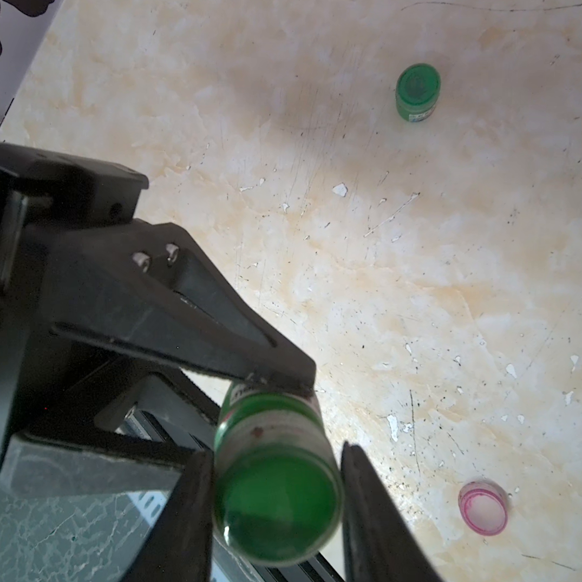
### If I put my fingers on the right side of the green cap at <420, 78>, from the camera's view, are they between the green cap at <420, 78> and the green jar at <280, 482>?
no

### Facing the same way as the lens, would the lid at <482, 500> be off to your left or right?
right

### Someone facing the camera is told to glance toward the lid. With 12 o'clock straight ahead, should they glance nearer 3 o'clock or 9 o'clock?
9 o'clock

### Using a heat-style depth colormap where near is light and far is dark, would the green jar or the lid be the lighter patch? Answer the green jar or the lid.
the green jar

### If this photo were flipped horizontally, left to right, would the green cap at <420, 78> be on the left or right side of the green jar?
left

